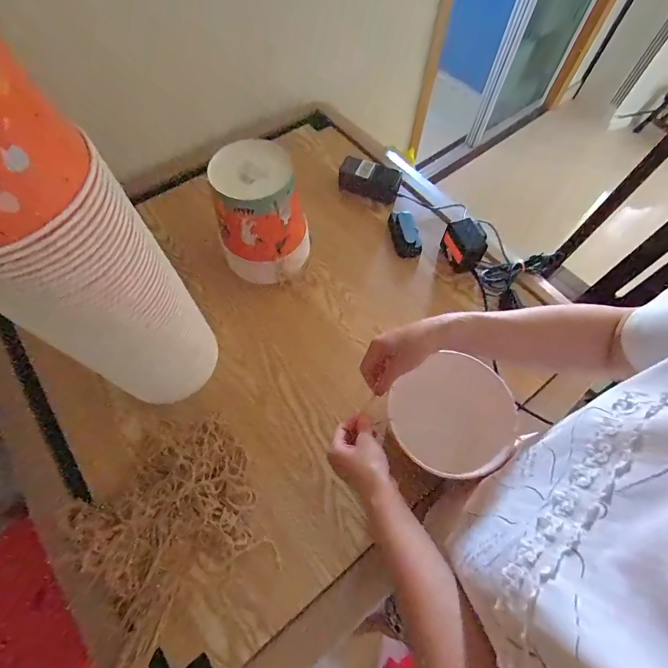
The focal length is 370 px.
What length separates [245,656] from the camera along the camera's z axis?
0.460 metres

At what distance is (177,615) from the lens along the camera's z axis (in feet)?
1.562

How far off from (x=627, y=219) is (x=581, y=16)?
4.249 ft

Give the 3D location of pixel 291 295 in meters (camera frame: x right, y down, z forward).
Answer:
(-0.081, -0.073, 0.692)

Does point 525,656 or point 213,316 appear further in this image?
point 213,316

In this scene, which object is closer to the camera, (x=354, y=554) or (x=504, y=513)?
(x=504, y=513)

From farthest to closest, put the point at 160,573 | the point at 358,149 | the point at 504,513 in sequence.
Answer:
the point at 358,149 → the point at 160,573 → the point at 504,513

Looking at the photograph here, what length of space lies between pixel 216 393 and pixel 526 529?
47.2cm

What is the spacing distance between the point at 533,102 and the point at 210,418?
248.7 cm

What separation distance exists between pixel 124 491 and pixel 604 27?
8.907ft

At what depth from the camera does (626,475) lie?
0.829 feet

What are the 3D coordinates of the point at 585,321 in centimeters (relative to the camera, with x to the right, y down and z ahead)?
(28.5, -1.5, 41.7)

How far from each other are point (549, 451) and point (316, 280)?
0.483m

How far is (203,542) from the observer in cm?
50.0

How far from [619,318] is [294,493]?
18.68 inches

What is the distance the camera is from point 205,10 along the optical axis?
909mm

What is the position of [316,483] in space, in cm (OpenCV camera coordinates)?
(-2.6, 22.4, 55.2)

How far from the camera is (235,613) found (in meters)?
0.482

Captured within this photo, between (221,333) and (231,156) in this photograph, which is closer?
(231,156)

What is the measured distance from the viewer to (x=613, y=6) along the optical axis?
173.5 cm

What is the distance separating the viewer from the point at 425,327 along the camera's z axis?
0.455m

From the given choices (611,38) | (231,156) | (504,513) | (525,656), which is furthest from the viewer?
(611,38)

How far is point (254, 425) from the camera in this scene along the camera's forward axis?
586mm
